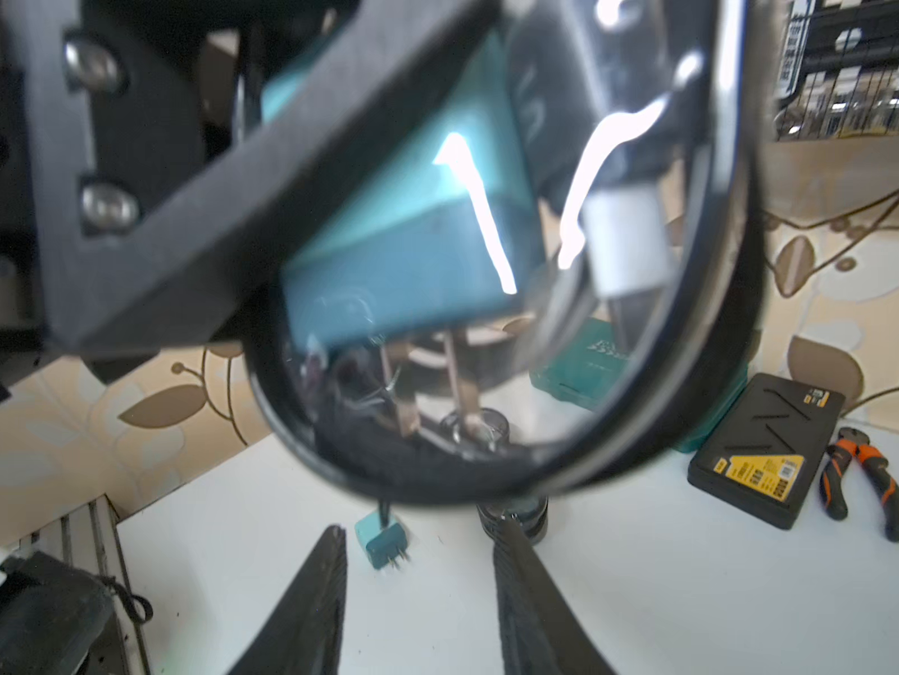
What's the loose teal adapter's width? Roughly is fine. About 0.04 m.
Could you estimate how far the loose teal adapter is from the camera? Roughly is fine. About 0.39 m.
